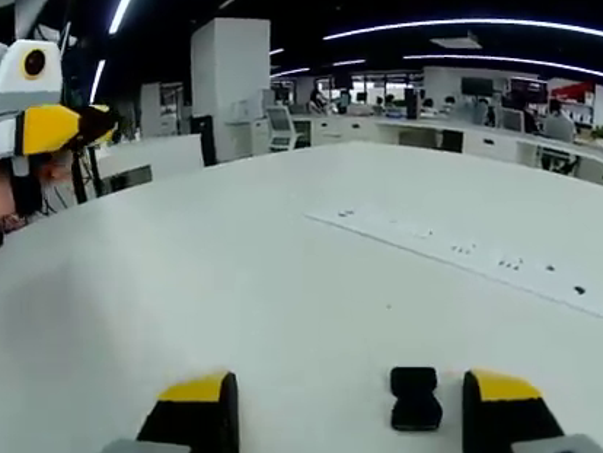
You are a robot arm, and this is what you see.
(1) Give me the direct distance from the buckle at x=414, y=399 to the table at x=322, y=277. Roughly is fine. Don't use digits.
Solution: Twelve centimetres.
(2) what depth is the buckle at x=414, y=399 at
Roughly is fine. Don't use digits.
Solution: Ten centimetres.
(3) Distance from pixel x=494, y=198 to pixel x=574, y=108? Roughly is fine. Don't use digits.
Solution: Five hundred sixty-two centimetres.
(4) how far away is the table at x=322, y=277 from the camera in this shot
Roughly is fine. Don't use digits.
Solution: Twenty-one centimetres.
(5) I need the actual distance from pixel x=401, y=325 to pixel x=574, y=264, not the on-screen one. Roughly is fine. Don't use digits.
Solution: Eighteen centimetres.
